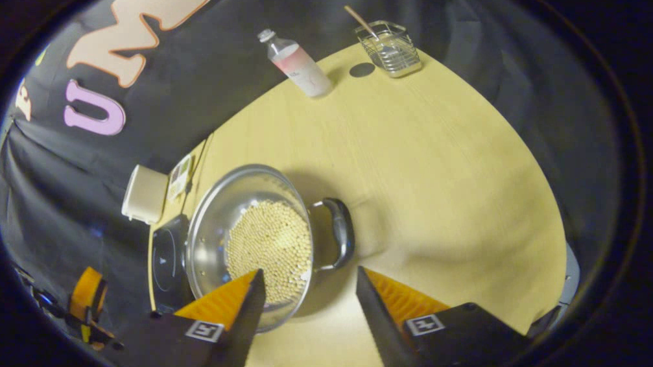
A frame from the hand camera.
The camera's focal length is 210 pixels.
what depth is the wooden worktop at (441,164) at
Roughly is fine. 23 centimeters
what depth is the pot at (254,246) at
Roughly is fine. 32 centimeters
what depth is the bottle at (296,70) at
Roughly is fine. 32 centimeters
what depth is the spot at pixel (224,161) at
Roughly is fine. 49 centimeters
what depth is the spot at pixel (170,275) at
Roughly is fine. 36 centimeters
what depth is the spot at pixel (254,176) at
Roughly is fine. 29 centimeters
